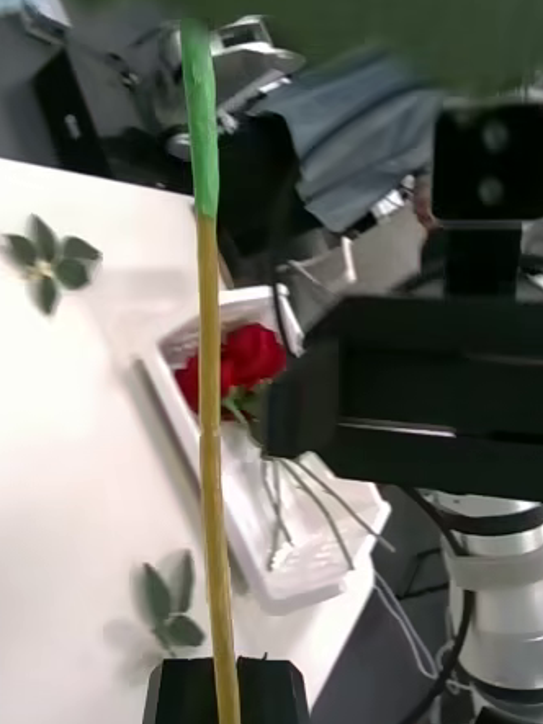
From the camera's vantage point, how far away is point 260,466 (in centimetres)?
88.9

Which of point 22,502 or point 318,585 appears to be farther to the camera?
point 318,585

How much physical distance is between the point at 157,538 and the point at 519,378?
526 millimetres

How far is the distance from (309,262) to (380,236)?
0.276m

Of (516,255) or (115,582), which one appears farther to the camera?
(115,582)

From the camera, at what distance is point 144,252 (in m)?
0.878

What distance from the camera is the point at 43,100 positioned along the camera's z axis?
2.202 meters

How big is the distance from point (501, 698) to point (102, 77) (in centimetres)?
241.7

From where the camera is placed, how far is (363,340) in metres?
0.217

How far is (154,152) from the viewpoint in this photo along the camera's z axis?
95.26 inches

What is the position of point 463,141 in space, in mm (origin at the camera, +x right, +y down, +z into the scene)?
(64, -74, 217)

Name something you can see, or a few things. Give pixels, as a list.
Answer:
- yellowish stem (215, 491)

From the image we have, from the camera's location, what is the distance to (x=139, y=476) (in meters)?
0.677

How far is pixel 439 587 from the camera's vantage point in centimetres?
339.9

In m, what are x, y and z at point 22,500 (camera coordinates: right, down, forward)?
(-0.210, 0.118, 0.529)

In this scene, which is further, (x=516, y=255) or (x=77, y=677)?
(x=77, y=677)

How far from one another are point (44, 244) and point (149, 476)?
0.280m

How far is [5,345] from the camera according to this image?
58.5 cm
